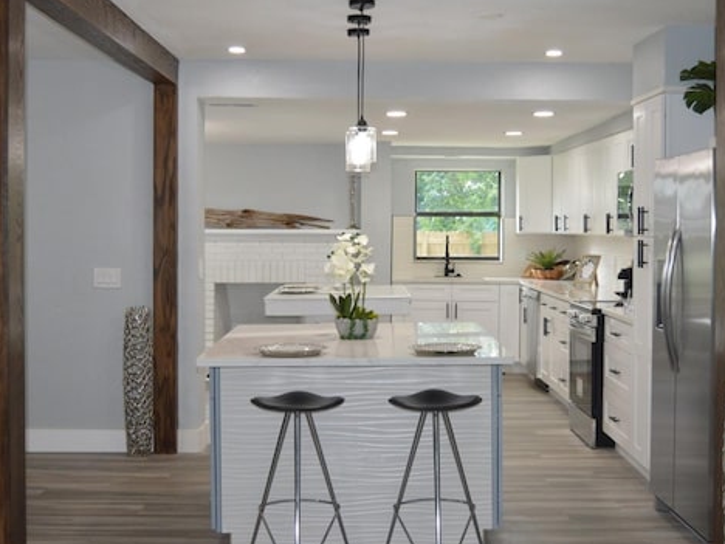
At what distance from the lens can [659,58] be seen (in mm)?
4990

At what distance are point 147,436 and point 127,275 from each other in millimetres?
1028

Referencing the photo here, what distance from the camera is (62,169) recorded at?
6.13m

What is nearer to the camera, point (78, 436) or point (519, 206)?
point (78, 436)

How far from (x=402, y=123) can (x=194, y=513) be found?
4092 millimetres

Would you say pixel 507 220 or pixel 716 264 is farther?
pixel 507 220

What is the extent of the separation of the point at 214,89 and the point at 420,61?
4.34ft

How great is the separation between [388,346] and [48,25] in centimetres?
250

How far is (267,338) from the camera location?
464cm

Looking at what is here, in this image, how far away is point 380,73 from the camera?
19.9 ft

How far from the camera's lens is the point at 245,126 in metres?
8.35

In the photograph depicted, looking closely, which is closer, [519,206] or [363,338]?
[363,338]

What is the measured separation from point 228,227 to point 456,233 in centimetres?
245

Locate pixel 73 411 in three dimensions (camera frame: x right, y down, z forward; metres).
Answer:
(-1.85, 0.89, 6.17)

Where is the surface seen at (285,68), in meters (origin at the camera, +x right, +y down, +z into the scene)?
(-0.49, -1.30, 6.05)

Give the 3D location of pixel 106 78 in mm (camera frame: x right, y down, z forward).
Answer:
(-1629, -1232, 6064)

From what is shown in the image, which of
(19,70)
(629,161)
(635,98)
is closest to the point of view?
(19,70)

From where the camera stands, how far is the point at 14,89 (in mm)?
3236

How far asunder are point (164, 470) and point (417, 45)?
9.54 ft

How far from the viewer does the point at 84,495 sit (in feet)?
16.9

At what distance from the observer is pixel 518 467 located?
5683 millimetres

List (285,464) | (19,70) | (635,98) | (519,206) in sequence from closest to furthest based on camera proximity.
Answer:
(19,70)
(285,464)
(635,98)
(519,206)

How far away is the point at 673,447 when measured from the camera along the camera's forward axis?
4.47 m
